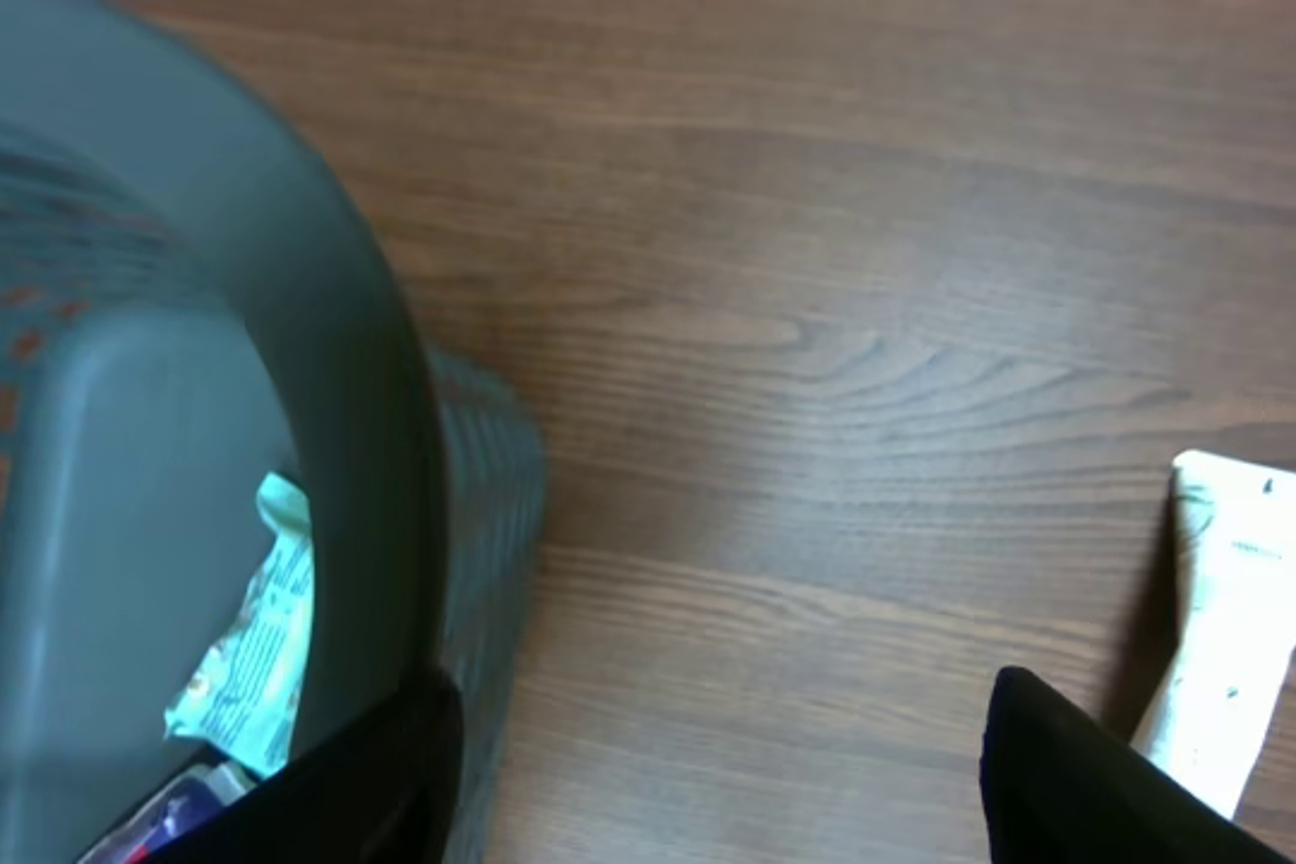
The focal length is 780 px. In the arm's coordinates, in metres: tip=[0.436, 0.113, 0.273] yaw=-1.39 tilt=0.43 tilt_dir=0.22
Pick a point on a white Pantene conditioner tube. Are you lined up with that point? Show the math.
White Pantene conditioner tube: pixel (1268, 524)
Going straight down, the gripper lands at: (717, 488)
Gap right in the picture ≈ 0.244 m
Gap up in the picture ≈ -0.010 m
Picture right, in the arm's axes = (cos(yaw), sin(yaw)) = (cos(-1.39), sin(-1.39)) = (0.180, -0.984)
Picture up, in the arm's axes = (-sin(yaw), cos(yaw)) = (0.984, 0.180)
Move = gap right × picture right + gap up × picture up = 0.244 × (0.180, -0.984) + (-0.010) × (0.984, 0.180) = (0.034, -0.242) m
Target = tip + move = (0.436, 0.113) + (0.034, -0.242) = (0.470, -0.129) m
Distance to move = √(0.034² + (-0.242)²) = 0.244 m
Lined up (within 0.02 m)? 0.244 ≥ 0.02, so no
